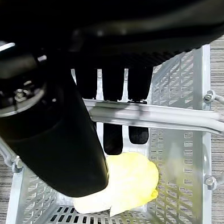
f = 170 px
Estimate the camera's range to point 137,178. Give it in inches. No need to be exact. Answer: 13
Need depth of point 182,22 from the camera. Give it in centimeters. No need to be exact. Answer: 5
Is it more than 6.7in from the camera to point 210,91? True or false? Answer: True.
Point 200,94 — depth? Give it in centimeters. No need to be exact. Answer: 24
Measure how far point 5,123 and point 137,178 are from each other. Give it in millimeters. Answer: 317
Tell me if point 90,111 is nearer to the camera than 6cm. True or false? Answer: False.
